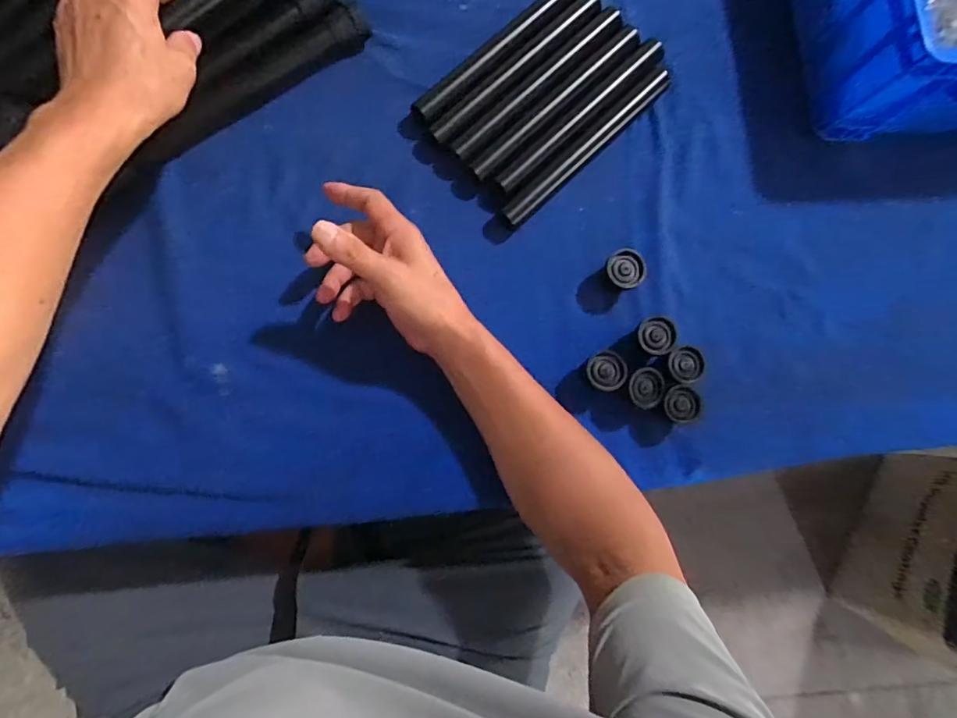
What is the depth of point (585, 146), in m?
0.469
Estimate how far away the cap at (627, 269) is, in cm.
47.2
